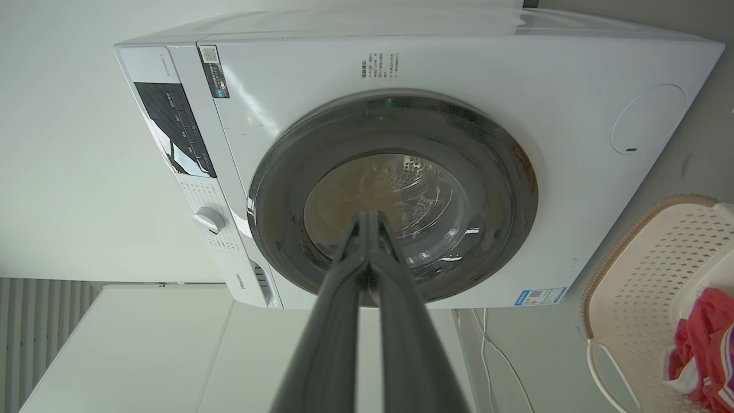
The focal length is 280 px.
From the camera's point of view, how much farther is pixel <117, 387> than pixel <237, 90>? Use cm. Just the number. -> 67.2
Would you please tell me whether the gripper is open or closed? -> It is closed.
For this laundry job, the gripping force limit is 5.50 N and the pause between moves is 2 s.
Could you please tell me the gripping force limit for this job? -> The gripping force limit is 5.50 N.
How much farther from the viewer is pixel <95, 184> than the washing machine door at <504, 190>? Use cm. Just the number. -> 65.6
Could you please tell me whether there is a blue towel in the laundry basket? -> No, none is visible.
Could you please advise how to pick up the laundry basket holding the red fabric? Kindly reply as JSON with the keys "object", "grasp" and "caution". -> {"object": "laundry basket", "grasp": "hold it by the handle or rim", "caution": "keep it level so the fabric does not fall out"}
How much distance lies between the washing machine door at <504, 190> and pixel <161, 46>, point to point? Use cm. Just the number. -> 51.6
